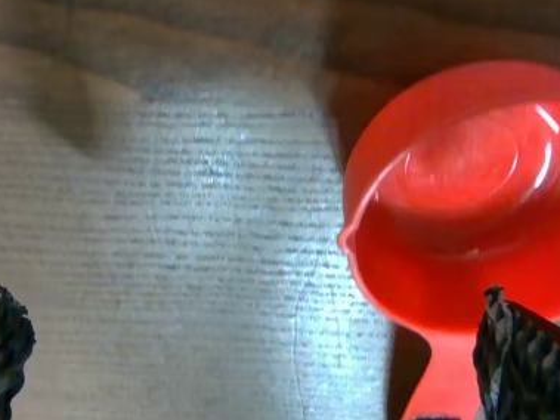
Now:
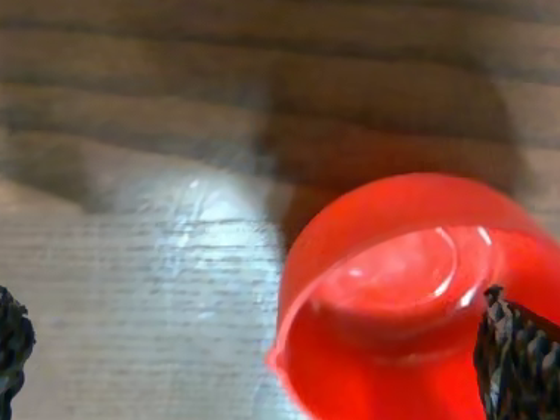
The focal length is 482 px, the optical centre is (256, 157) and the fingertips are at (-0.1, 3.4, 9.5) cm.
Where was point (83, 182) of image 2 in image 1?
[143, 68]
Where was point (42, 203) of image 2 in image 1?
[100, 89]
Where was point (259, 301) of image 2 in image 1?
[313, 199]
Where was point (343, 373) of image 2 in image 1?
[401, 265]
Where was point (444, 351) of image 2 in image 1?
[507, 245]
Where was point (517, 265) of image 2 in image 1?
out of view
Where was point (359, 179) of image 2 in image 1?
[427, 71]
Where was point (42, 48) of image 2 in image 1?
out of view
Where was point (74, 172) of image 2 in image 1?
[135, 56]
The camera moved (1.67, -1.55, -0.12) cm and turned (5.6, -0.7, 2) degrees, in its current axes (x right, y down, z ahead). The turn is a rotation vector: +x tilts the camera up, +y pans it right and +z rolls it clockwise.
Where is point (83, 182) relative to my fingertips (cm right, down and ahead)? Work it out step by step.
Same point in image 1: (143, 68)
Lens distortion: small
With the camera's turn undone = (143, 68) rotated by (-5.6, 0.7, -2) degrees = (148, 120)
Parallax in x = 148 - 83 = 65 px
Pixels from centre = 148 - 256 = -108 px
Depth = (focal length · move right - pixels from centre · move ahead) / parallax = (482 · 1.67 - (-108) · (-0.12)) / 65 = (804.94 - 12.96) / 65 = 791.98 / 65 = 12.2 cm
Right of the camera = (x - centre x) · depth / focal length = (83 - 256) · 12.2 / 482 = -4.4 cm
Down from the camera = (y - centre y) · depth / focal length = (182 - 157) · 12.2 / 482 = 0.6 cm
Offset = (right, down, depth) - fingertips = (-4.4, 0.6, 12.2) - (-0.1, 3.4, 9.5) = (-4.3, -2.8, 2.7) cm
Is that point where the fingertips would close? no
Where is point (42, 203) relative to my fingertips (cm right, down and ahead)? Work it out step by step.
Same point in image 1: (100, 89)
Lens distortion: small
With the camera's turn undone = (100, 89) rotated by (-5.6, 0.7, -2) degrees = (106, 142)
Parallax in x = 106 - 42 = 64 px
Pixels from centre = 106 - 256 = -150 px
Depth = (focal length · move right - pixels from centre · move ahead) / parallax = (482 · 1.67 - (-150) · (-0.12)) / 64 = (804.94 - 18) / 64 = 786.94 / 64 = 12.3 cm
Right of the camera = (x - centre x) · depth / focal length = (42 - 256) · 12.3 / 482 = -5.5 cm
Down from the camera = (y - centre y) · depth / focal length = (203 - 157) · 12.3 / 482 = 1.2 cm
Offset = (right, down, depth) - fingertips = (-5.5, 1.2, 12.3) - (-0.1, 3.4, 9.5) = (-5.4, -2.2, 2.8) cm
Is that point where the fingertips would close? no
